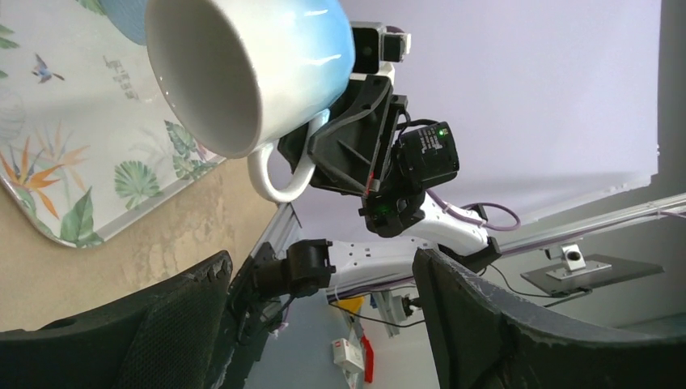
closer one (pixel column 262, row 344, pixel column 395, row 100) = pixel column 395, row 100
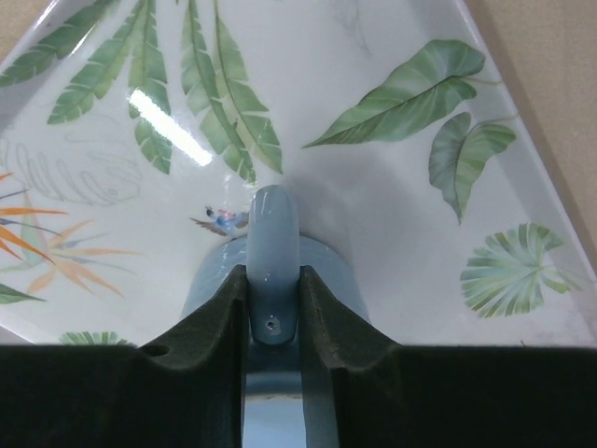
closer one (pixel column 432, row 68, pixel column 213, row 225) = pixel column 432, row 68
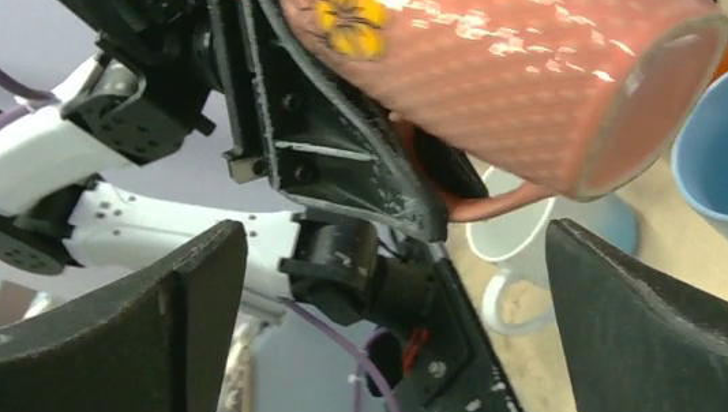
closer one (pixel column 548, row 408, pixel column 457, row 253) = pixel column 548, row 408
